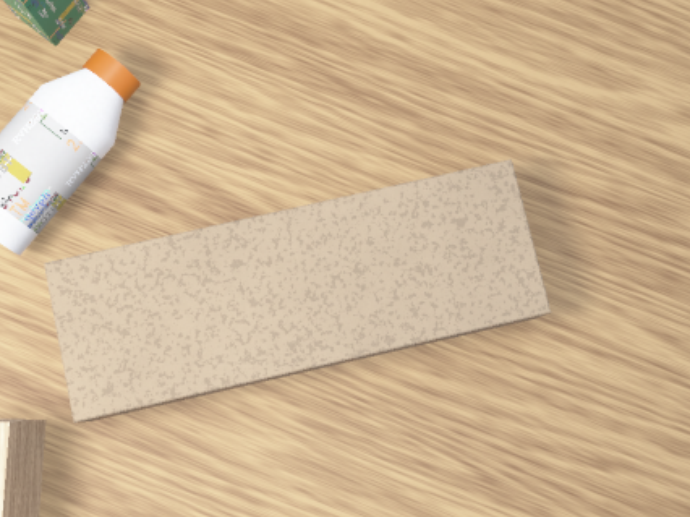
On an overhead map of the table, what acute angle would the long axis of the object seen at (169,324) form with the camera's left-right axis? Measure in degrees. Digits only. 13
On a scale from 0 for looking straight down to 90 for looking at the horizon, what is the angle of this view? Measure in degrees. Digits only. 8
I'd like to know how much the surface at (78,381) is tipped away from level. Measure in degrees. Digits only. 0
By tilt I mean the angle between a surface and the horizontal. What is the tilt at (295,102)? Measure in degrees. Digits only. 0
